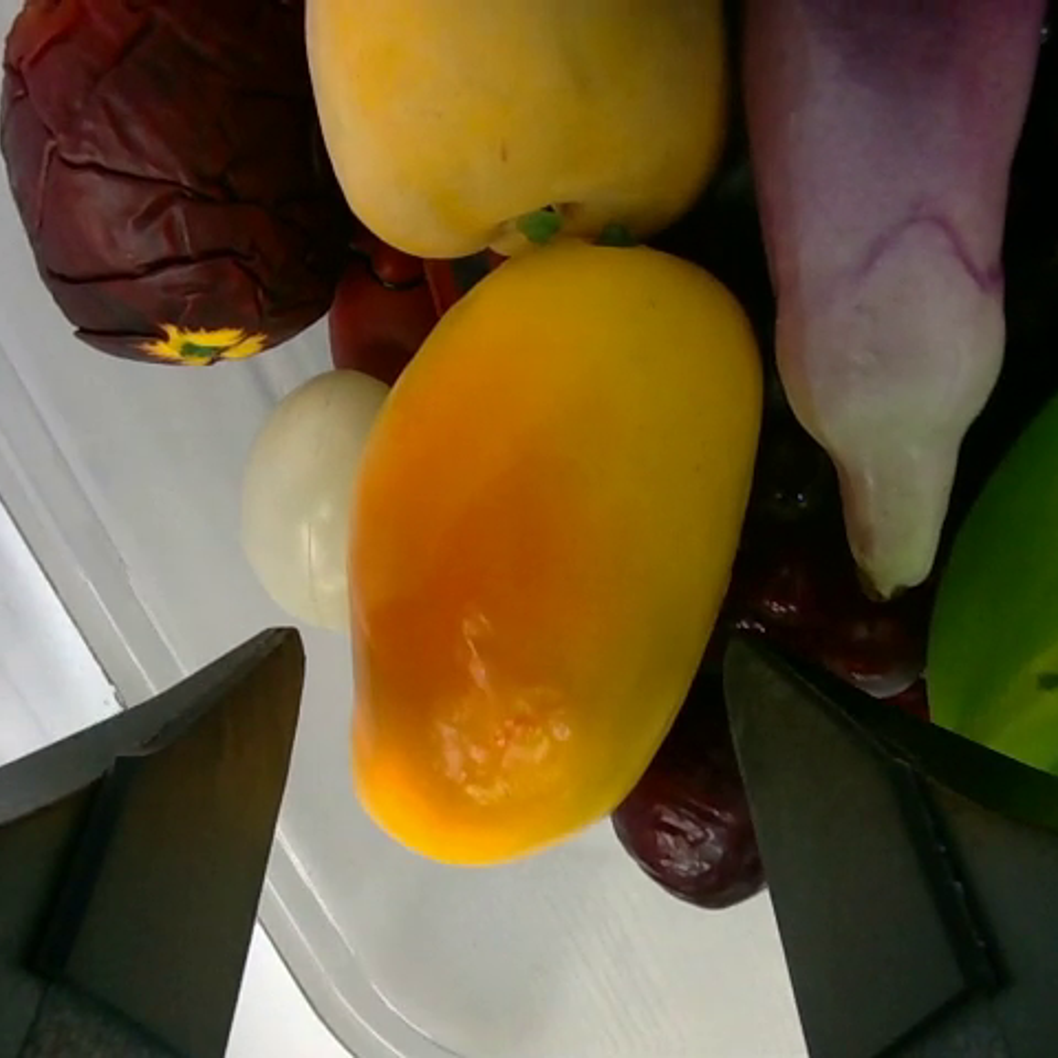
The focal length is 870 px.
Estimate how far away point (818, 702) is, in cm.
10.7
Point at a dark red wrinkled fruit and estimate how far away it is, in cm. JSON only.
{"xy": [170, 166], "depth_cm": 13.7}
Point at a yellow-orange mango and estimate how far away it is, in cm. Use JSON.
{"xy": [545, 530], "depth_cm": 12.0}
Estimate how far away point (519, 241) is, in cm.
12.5
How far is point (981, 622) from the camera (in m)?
0.12
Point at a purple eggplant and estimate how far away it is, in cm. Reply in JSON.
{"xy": [884, 267], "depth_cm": 10.3}
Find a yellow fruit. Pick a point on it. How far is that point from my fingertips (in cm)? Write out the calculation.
Where the fingertips would meet: at (510, 651), depth ≈ 14.9 cm
Yellow fruit: at (512, 98), depth ≈ 10.7 cm
Ahead = object depth - fingertip depth = 10.7 - 14.9 = -4.2 cm
Right of the fingertips ≈ 0.1 cm
Down from the fingertips ≈ -7.4 cm
Straight-line distance = sqrt(ahead^2 + right^2 + down^2) = sqrt((-4.2)^2 + 0.1^2 + (-7.4)^2) = 8.5 cm
